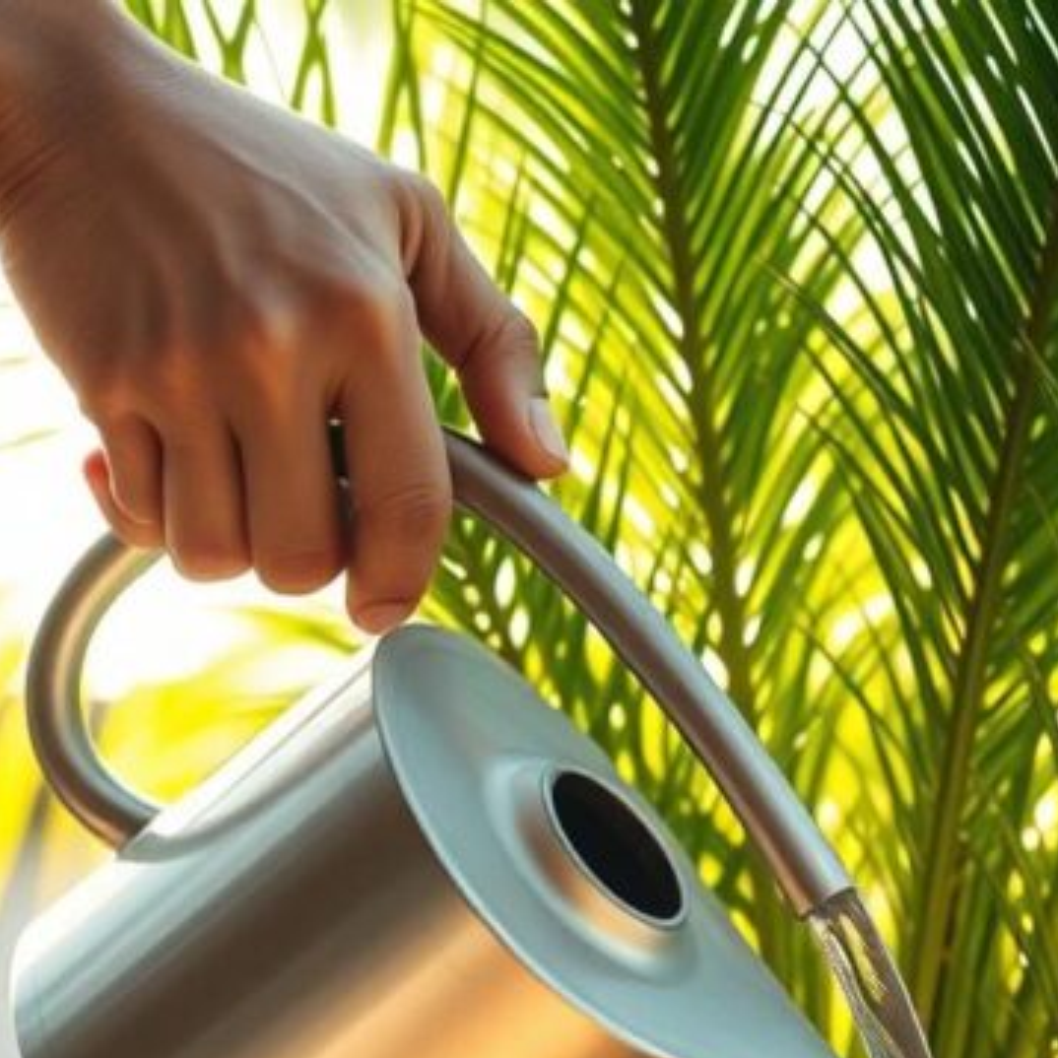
How distant is the watering can handle at 551,560 from the metal watering can at 400,964 in mm? Roughly is fine.
Answer: 105 millimeters.
Please report the distance between the lens and the watering can handle at 551,560. Give it in mm. Roughly is fine.
Answer: 1171 millimeters.
